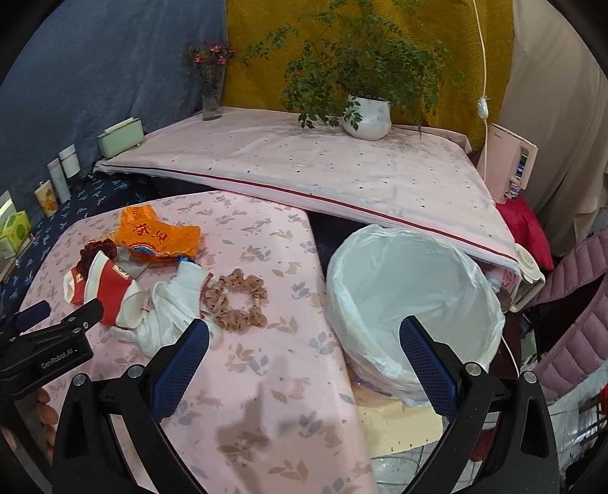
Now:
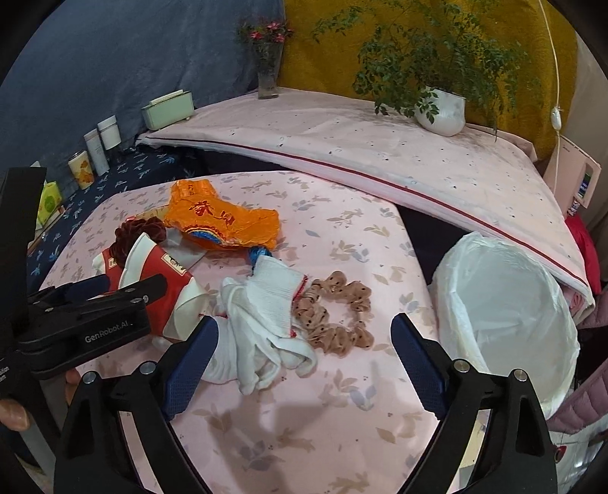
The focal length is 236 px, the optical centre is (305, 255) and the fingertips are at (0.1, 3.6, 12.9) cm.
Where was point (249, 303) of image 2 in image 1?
[170, 294]
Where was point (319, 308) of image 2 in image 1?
[221, 297]
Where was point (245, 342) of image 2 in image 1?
[165, 321]
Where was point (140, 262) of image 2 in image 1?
[98, 274]
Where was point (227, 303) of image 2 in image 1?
[153, 295]
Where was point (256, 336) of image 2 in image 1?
[174, 317]
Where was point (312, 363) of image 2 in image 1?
[217, 337]
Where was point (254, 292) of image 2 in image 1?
[175, 287]
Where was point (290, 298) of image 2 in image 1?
[198, 290]
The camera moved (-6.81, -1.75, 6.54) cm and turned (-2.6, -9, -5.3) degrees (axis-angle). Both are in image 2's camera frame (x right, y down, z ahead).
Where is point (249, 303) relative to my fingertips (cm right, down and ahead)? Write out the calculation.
In image 1: (170, 294)
Lens distortion: too large to triangulate
Estimated depth ≈ 17.4 cm
Right of the camera ≈ -4.2 cm
Down from the camera ≈ 3.7 cm
From the fingertips = (right, down, depth) - fingertips = (-4.2, 3.7, 17.4) - (0.1, 3.6, 12.9) = (-4.3, 0.1, 4.5) cm
Would the fingertips close on that exact spot? no
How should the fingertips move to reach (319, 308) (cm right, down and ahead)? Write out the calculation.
In image 1: (221, 297)
Lens distortion: too large to triangulate
Estimated depth ≈ 19.5 cm
Right of the camera = (x - centre x) × depth / focal length = (319 - 305) × 19.5 / 236 = 1.2 cm
Down from the camera = (y - centre y) × depth / focal length = (308 - 255) × 19.5 / 236 = 4.4 cm
From the fingertips = (right, down, depth) - fingertips = (1.2, 4.4, 19.5) - (0.1, 3.6, 12.9) = (1.1, 0.8, 6.6) cm
Would the fingertips close on that exact spot? no
